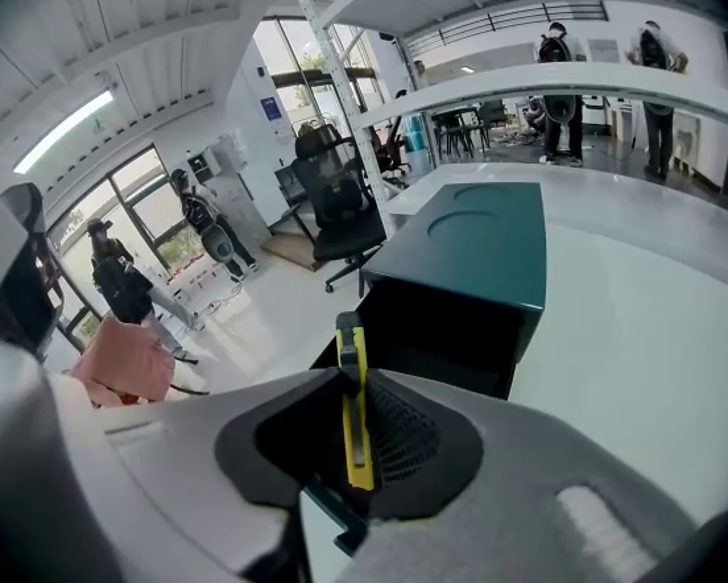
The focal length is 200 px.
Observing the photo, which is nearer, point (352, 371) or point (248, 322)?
point (352, 371)

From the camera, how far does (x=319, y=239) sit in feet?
4.48

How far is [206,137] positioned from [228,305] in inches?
104.74

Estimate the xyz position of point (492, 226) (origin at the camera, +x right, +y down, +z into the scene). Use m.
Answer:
(0.134, -0.065, 0.180)

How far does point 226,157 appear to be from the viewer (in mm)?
2282

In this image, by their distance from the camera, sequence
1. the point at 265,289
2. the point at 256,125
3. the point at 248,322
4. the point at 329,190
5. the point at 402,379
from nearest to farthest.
1. the point at 402,379
2. the point at 329,190
3. the point at 248,322
4. the point at 265,289
5. the point at 256,125

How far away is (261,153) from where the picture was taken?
8.661ft

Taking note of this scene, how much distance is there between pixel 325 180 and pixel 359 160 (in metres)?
0.29

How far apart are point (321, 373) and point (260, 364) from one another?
1526 mm

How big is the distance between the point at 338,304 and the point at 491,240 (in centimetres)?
140.7

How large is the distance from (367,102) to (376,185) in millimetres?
5379

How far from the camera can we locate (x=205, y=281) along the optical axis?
2782 mm

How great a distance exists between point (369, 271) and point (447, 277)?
73 millimetres

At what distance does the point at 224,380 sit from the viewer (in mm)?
1308

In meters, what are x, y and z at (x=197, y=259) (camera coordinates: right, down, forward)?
(-2.803, -0.491, 2.701)

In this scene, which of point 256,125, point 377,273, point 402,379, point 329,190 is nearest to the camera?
point 402,379

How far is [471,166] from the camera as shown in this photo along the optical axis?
0.84 m

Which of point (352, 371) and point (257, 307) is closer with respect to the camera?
point (352, 371)

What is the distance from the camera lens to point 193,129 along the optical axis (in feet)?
6.09

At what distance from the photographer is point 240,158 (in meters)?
2.43

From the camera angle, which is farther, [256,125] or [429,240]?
[256,125]

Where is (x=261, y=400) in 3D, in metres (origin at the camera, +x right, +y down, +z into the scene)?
(-0.038, 0.042, 0.065)

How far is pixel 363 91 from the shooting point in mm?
3648
